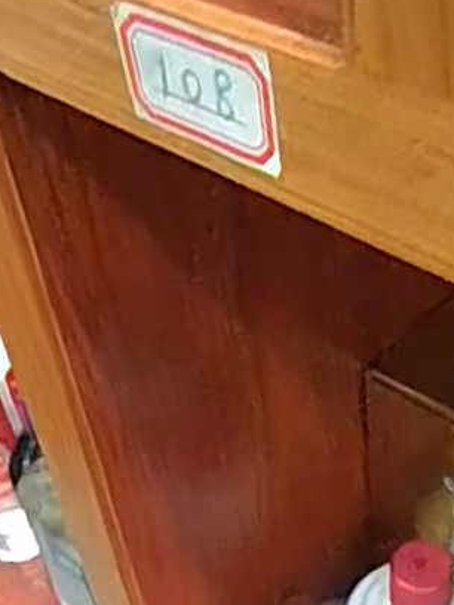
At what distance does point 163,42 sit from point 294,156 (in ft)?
0.12

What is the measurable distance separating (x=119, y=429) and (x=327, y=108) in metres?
0.31

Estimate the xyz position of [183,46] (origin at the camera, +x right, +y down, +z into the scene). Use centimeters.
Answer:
(-0.8, -4.8, 19.5)

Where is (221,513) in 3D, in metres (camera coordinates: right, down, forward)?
(-0.003, 0.107, 0.490)

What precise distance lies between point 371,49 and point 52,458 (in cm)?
35.7

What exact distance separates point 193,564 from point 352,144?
1.226 ft

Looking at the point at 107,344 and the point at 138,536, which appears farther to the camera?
the point at 138,536

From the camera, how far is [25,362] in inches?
17.06

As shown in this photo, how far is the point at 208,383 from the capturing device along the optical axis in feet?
1.44

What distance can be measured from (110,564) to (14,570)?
0.21 m

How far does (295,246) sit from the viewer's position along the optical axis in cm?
43.5

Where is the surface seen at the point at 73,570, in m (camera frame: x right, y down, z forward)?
(-0.082, 0.144, 0.527)

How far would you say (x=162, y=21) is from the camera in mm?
195

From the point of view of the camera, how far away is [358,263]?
0.45m

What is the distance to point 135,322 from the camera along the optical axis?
0.41 m

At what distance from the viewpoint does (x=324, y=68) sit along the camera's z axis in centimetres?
17.0

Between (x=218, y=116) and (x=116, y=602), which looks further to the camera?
(x=116, y=602)

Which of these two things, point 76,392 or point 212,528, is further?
point 212,528

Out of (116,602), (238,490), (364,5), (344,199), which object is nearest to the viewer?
(364,5)

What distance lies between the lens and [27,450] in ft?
2.14

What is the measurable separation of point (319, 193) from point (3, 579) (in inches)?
22.68

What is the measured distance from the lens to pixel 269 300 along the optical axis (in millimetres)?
455

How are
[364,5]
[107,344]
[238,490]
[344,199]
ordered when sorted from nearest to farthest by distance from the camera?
1. [364,5]
2. [344,199]
3. [107,344]
4. [238,490]
